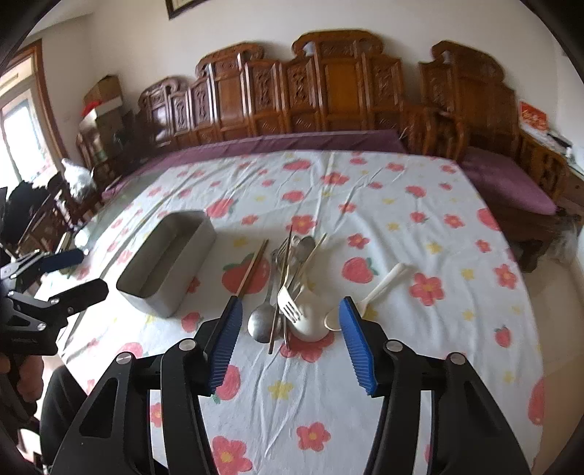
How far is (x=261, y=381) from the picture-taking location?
0.733 feet

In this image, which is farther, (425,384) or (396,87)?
(396,87)

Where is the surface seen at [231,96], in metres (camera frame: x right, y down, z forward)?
(-0.384, -0.968, 1.180)

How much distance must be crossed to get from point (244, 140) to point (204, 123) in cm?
39.4

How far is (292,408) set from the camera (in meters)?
0.196

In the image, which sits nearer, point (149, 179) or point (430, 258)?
point (430, 258)

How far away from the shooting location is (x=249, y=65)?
1.034 meters

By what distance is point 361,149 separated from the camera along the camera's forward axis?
88.9 centimetres

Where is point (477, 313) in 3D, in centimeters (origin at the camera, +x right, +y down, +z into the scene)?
(25.9, 9.3, 22.1)

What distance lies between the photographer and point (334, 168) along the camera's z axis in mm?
559

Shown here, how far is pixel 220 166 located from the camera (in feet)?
2.300

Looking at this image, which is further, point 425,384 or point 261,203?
point 261,203

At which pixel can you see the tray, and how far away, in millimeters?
[164, 289], 283 millimeters

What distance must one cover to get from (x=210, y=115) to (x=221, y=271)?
1393mm

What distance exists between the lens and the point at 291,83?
1058mm

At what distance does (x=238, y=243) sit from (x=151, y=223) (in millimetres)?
308

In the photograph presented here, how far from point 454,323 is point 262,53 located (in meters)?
1.524

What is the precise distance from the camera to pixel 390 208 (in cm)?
40.8
